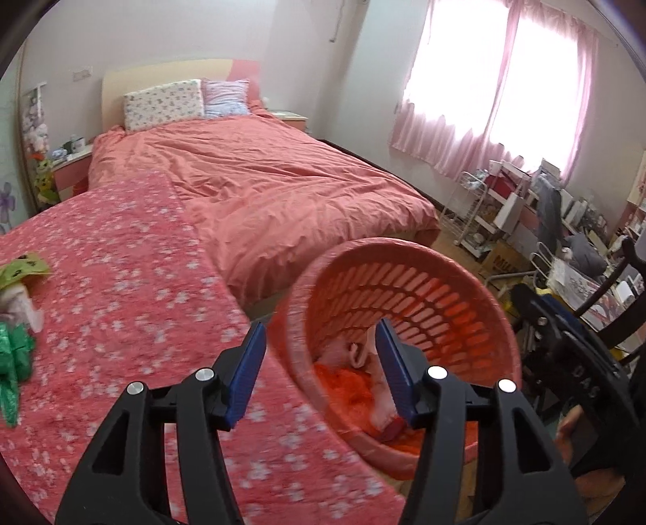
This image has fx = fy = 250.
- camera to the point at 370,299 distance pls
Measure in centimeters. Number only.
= 37.5
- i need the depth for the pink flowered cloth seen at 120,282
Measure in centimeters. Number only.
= 17.6
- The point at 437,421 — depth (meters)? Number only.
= 0.052
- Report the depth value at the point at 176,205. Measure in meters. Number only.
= 0.278
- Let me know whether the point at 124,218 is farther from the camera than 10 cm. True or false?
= True
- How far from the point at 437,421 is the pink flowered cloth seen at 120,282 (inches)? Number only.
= 9.9
